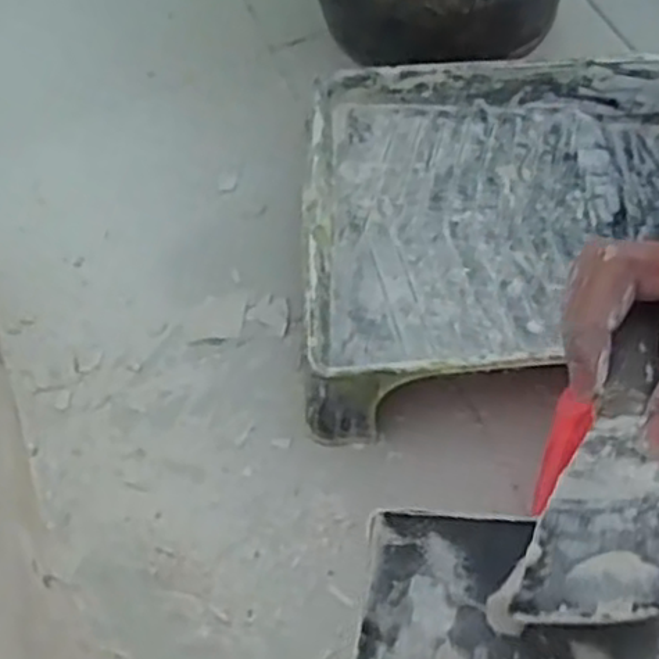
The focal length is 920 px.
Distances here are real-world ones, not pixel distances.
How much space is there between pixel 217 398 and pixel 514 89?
343 mm

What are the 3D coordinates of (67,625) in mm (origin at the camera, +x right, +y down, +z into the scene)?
(-161, 184, 621)

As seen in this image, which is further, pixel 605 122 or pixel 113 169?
pixel 113 169

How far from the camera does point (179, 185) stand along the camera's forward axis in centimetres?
81.7

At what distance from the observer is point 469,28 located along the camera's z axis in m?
0.775

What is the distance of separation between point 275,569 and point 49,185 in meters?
0.408

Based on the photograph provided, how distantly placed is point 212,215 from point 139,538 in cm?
27.6

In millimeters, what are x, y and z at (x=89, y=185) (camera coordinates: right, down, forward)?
(-202, -126, 827)

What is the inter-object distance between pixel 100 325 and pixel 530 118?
1.249ft

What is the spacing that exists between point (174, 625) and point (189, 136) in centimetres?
43.1

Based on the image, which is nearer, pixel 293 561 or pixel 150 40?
pixel 293 561

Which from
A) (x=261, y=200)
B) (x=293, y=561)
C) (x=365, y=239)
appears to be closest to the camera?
(x=293, y=561)

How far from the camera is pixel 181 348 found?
0.722 meters

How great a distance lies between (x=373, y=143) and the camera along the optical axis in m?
0.740

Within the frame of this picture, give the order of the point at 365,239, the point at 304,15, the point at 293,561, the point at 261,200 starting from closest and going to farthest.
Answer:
the point at 293,561 < the point at 365,239 < the point at 261,200 < the point at 304,15

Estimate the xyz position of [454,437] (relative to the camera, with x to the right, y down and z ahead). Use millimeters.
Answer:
(89, 75, 648)

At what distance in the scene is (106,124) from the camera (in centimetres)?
87.0

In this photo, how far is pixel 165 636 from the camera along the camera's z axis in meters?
0.610

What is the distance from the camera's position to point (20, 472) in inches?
27.04

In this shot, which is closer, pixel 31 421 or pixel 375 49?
pixel 31 421

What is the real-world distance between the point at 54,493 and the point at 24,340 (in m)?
0.131

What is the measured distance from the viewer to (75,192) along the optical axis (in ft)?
2.708

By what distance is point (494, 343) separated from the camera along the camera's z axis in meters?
0.638
